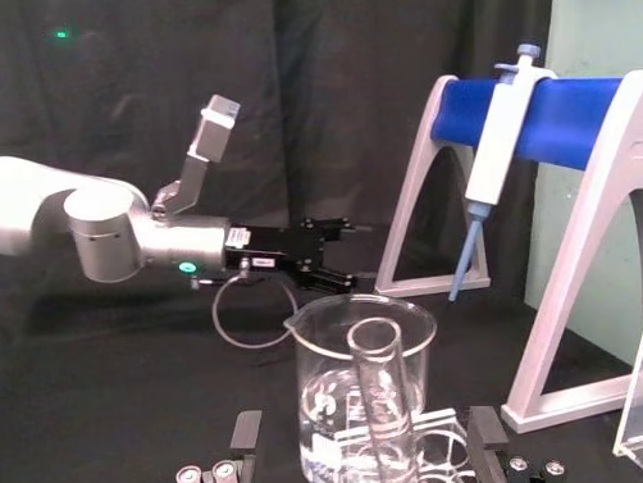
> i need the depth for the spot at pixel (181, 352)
52.5 cm
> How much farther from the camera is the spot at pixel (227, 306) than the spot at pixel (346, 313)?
26.1 cm
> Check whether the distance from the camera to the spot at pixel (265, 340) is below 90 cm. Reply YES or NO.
YES
